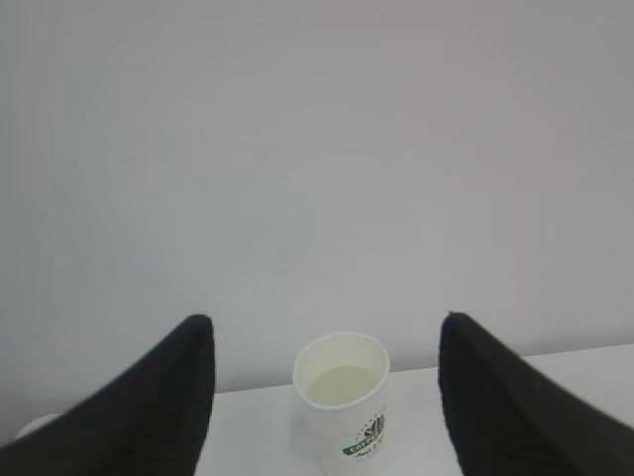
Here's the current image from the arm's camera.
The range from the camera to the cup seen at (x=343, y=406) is 0.374 metres.
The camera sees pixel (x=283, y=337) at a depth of 0.572 metres.
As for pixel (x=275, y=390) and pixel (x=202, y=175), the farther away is pixel (x=275, y=390).
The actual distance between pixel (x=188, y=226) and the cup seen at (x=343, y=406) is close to 0.236 metres.
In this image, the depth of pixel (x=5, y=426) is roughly 0.626 metres.
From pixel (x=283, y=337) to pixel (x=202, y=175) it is 0.220 metres.
